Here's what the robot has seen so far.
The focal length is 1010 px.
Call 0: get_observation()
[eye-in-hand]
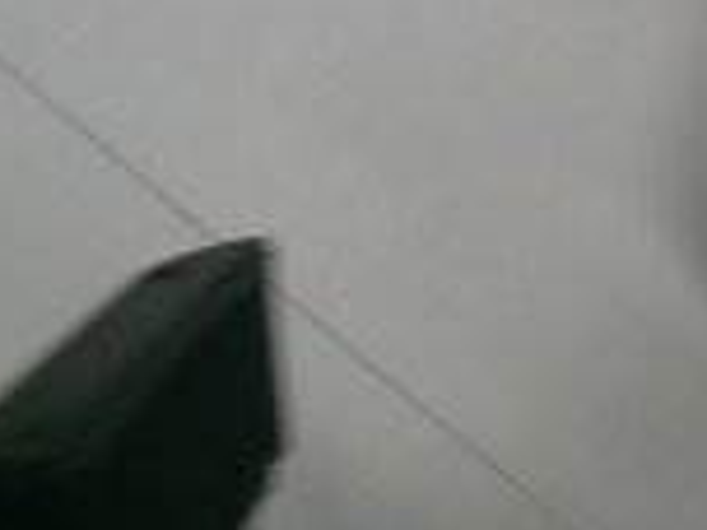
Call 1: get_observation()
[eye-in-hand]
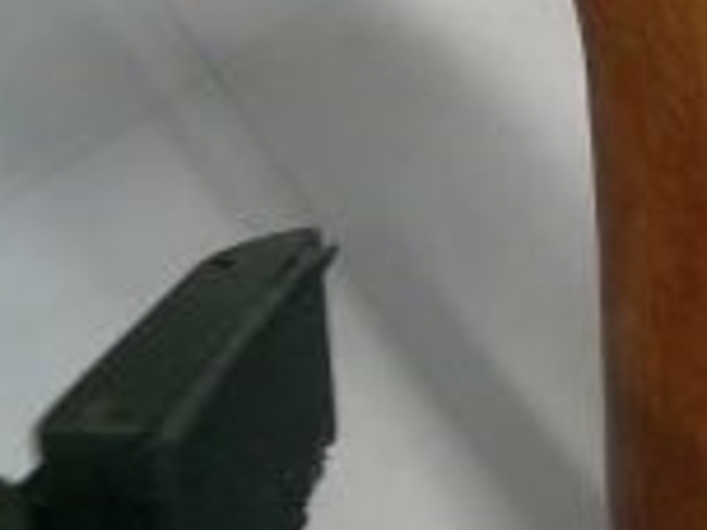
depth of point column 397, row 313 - 22.4 centimeters
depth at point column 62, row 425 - 7.3 centimeters
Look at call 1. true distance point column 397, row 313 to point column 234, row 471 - 14.5 centimeters
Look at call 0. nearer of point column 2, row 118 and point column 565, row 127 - Point column 565, row 127
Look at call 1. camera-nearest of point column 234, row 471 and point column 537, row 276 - Point column 234, row 471
